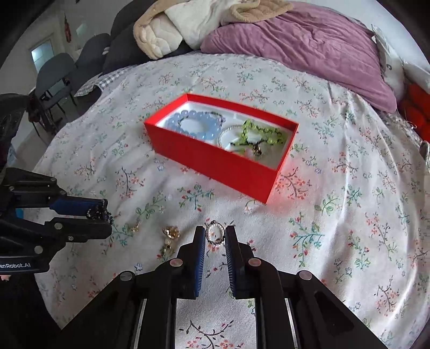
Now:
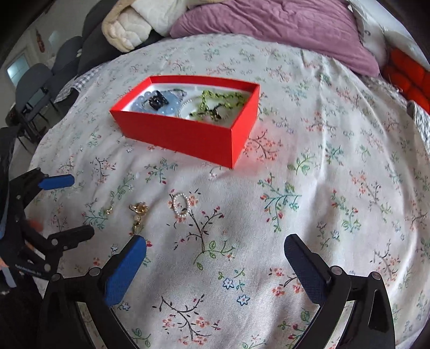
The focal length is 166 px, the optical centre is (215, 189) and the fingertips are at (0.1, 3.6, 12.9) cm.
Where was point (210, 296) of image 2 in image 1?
[239, 322]
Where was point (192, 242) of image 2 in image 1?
[224, 272]
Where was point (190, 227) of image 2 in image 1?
[223, 257]
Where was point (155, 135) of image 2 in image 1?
[190, 158]
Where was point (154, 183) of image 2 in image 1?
[188, 209]
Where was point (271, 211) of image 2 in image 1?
[298, 249]
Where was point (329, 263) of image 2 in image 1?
[341, 296]
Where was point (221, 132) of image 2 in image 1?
[264, 171]
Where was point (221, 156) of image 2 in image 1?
[257, 191]
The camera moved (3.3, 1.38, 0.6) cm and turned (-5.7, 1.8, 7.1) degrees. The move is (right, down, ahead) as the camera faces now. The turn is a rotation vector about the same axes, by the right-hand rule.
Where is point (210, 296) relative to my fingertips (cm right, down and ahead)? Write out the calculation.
Same point in image 1: (239, 322)
Lens distortion: too large to triangulate
Estimated depth ≈ 11.1 cm
Right of the camera ≈ -0.4 cm
Down from the camera ≈ 8.5 cm
From the fingertips = (right, down, depth) - fingertips = (-0.4, 8.5, 11.1) - (0.1, 3.6, 12.9) = (-0.5, 4.9, -1.8) cm
Between the fingers? no
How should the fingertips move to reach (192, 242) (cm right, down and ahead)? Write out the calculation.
Same point in image 1: (224, 272)
Lens distortion: too large to triangulate
Estimated depth ≈ 13.8 cm
Right of the camera ≈ -2.1 cm
Down from the camera ≈ 4.7 cm
From the fingertips = (right, down, depth) - fingertips = (-2.1, 4.7, 13.8) - (0.1, 3.6, 12.9) = (-2.2, 1.1, 0.9) cm
Between the fingers? maybe
